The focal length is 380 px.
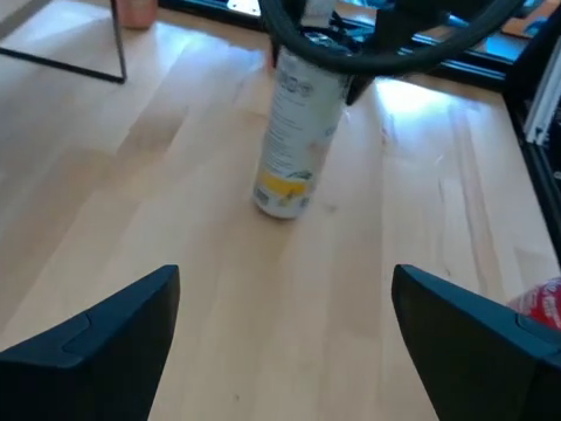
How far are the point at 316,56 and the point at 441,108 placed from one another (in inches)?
14.32

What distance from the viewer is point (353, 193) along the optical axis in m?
0.41

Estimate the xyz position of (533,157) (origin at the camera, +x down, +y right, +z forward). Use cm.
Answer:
(-6.8, 32.3, 51.2)

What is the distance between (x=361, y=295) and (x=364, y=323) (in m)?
0.03

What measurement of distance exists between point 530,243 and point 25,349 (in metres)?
0.47

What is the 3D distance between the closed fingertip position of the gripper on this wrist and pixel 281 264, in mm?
229

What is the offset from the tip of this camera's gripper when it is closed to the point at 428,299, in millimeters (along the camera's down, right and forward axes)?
(0, 33, -20)

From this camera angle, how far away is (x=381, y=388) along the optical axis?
0.29 meters

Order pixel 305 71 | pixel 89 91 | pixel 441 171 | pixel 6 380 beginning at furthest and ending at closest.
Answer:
pixel 441 171 > pixel 89 91 > pixel 305 71 > pixel 6 380

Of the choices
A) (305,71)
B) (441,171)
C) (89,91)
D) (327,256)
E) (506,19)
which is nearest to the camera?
(506,19)

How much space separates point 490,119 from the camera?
550mm

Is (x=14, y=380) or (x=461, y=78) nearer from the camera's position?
(x=14, y=380)

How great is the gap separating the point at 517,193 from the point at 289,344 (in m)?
0.34

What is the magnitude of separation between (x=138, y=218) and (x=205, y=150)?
0.360 ft

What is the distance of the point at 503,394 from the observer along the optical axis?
0.224ft

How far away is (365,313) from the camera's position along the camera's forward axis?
1.067 ft

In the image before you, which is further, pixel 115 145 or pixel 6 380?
pixel 115 145

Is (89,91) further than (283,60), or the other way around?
(89,91)

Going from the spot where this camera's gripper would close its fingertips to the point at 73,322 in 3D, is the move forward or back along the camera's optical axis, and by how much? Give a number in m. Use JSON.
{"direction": "back", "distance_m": 0.043}

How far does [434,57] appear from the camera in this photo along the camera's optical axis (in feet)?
0.71

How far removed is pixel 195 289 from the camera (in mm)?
305

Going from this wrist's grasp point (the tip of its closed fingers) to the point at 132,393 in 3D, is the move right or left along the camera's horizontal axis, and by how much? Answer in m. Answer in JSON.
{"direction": "left", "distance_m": 0.030}

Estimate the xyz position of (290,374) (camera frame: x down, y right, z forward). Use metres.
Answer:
(0.122, 0.007, 0.282)

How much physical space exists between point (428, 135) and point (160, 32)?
1.280 feet

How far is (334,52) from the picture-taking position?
0.24 m

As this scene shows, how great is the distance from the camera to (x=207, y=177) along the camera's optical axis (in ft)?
1.25

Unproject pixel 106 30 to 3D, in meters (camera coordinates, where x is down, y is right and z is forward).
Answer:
(-0.248, -0.240, 0.503)
